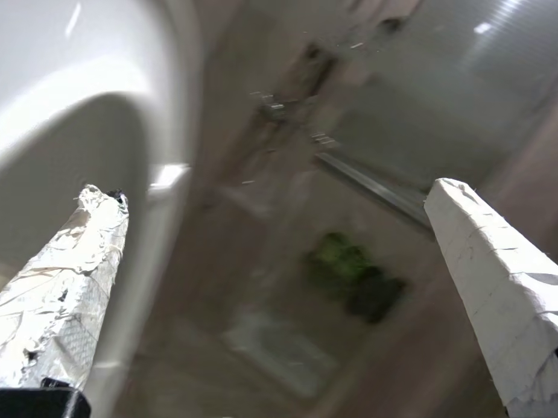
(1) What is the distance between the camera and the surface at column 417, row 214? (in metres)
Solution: 1.511 metres.
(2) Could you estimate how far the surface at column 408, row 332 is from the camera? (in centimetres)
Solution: Depth: 154.1 centimetres.
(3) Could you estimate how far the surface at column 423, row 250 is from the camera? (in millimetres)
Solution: That's 1524 millimetres.
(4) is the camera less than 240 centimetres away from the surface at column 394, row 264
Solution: Yes
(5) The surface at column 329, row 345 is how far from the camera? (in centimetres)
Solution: Approximately 158.8 centimetres.
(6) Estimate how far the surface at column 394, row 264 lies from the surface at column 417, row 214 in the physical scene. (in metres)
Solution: About 0.207 metres, straight-line.
